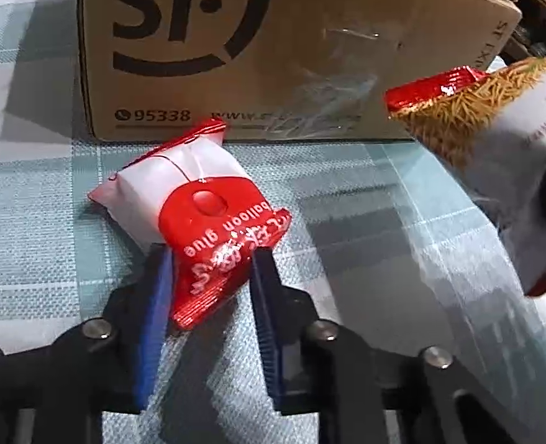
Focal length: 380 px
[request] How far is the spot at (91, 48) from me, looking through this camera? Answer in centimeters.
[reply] 11
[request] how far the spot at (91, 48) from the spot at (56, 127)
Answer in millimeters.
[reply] 63
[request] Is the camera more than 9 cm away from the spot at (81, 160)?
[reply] Yes.
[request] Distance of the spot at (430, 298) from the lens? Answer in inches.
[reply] 7
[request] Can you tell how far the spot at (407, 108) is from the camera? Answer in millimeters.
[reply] 132
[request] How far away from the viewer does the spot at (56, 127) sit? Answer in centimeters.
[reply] 16
